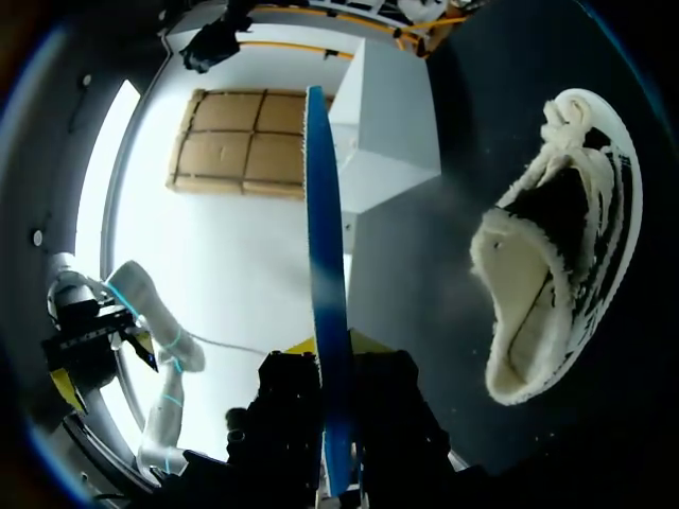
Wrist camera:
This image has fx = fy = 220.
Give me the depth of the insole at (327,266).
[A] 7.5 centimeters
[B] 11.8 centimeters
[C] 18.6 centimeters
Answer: [A]
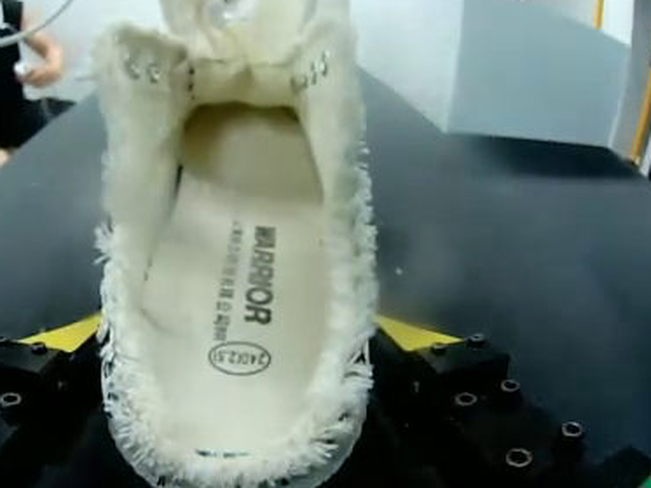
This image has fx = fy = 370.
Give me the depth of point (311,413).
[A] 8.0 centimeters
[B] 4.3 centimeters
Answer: [A]
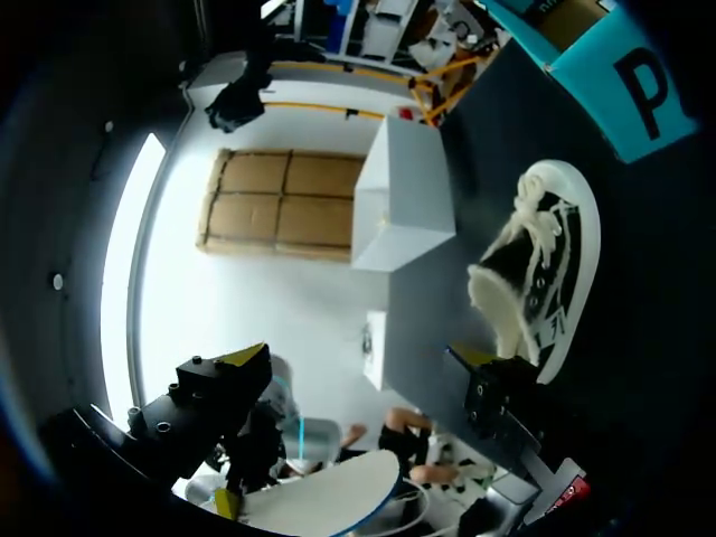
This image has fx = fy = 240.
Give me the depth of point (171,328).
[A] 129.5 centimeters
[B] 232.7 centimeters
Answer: [A]
